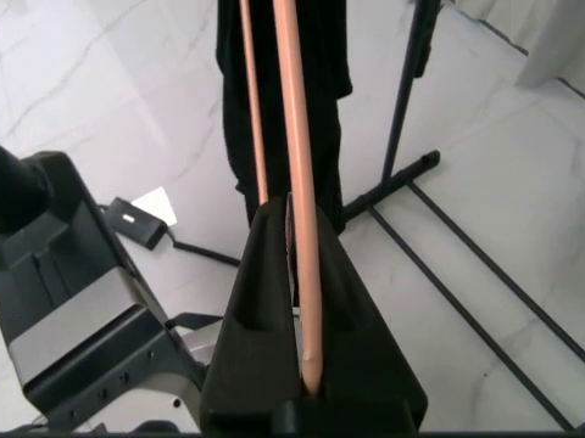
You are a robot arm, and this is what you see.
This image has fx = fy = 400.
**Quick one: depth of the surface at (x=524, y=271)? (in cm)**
Somewhere near 107.6 centimeters.

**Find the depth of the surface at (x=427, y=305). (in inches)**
Looks like 41.8 inches.

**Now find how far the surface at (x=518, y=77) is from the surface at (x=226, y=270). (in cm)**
About 112.0 centimeters.

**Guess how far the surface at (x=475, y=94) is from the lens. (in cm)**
It's 133.9 centimeters away.

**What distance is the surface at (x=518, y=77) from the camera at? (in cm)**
I'd say 133.0 centimeters.

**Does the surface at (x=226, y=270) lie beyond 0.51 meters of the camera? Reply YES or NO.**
YES

